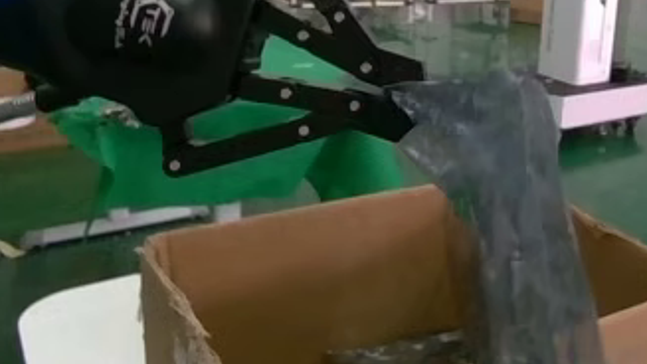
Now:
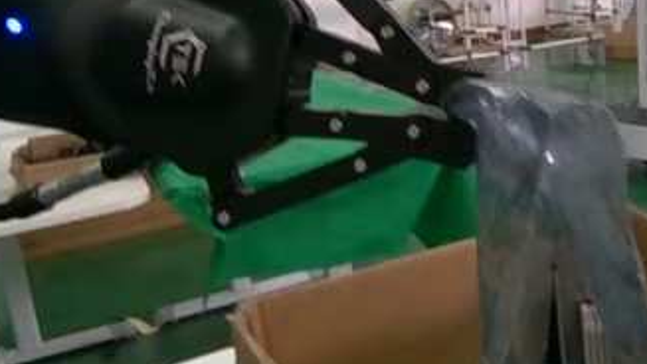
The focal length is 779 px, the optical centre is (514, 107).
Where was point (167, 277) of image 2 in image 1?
[36, 200]
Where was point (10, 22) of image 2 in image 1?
out of view
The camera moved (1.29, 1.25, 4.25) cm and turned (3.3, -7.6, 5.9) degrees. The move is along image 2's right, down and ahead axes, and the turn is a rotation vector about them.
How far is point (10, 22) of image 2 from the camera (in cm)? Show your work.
Match in image 1: out of view, so can't triangulate
Depth by eye ≈ 23.3 cm
